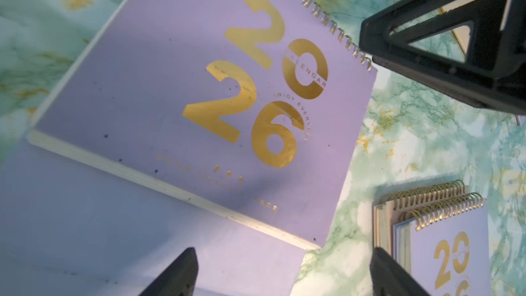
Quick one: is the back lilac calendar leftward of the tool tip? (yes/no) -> yes
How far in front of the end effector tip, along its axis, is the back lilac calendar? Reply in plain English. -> About 0.044 metres, forward only.
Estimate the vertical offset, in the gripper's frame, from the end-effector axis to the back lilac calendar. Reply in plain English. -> Around 0.055 metres up, I think.
